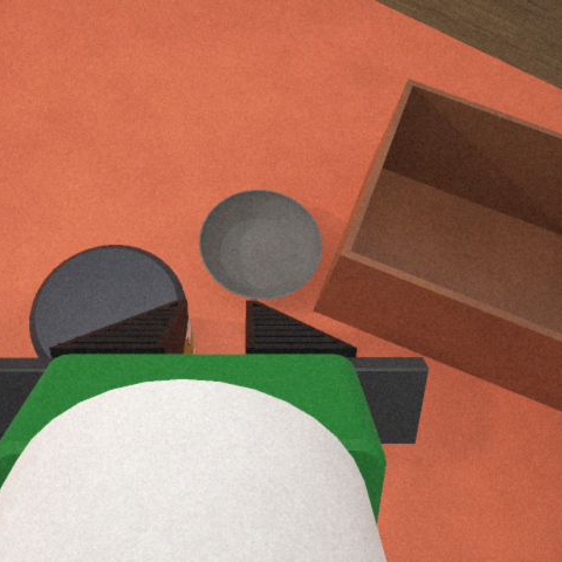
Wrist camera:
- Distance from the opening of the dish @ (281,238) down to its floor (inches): 0.7
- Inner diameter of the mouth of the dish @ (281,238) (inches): 3.4
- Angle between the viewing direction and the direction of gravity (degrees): 24
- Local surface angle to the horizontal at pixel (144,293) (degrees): 0
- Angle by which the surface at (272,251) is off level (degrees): 0
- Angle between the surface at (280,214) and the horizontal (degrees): 44
